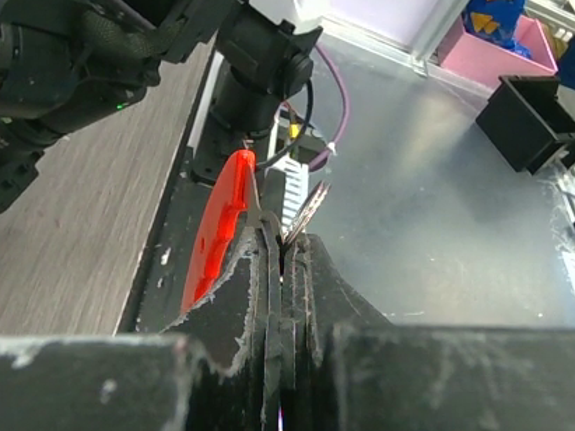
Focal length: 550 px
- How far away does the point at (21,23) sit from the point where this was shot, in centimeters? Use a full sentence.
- The point at (21,23) appears at a camera distance of 21 cm.
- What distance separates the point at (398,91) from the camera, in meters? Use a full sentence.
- The z-distance from the camera to the point at (398,91) is 0.75 m.
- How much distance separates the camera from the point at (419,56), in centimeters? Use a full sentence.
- The point at (419,56) lies at roughly 82 cm from the camera.
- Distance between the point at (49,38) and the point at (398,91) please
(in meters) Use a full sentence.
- A straight line from the point at (49,38) to the point at (398,91) would be 0.59 m long.
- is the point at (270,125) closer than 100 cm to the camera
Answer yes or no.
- Yes
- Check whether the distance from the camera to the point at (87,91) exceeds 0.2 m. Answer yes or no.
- Yes
